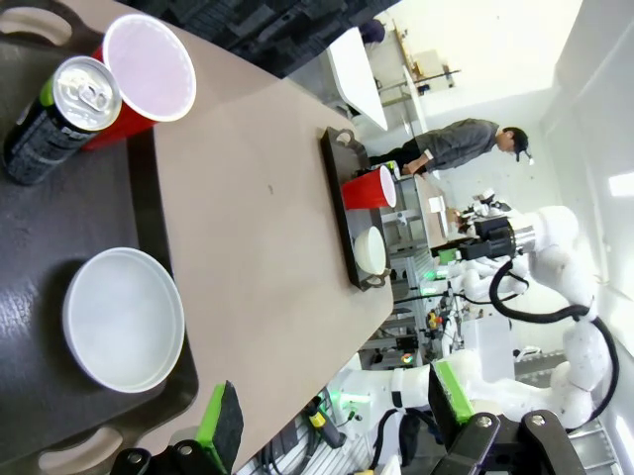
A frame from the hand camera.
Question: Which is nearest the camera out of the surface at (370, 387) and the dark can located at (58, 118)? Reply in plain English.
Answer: Looks like the dark can located at (58, 118).

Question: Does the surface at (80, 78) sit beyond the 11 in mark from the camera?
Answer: no

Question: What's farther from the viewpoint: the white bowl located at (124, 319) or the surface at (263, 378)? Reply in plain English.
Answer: The surface at (263, 378) is farther.

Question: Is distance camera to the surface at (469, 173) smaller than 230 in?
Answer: yes

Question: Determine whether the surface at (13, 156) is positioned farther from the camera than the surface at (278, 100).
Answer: no

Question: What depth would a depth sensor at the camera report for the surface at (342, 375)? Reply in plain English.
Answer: Somewhere near 40.3 in.

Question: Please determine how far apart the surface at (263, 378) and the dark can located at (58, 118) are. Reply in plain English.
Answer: Around 16.6 in, point to point.

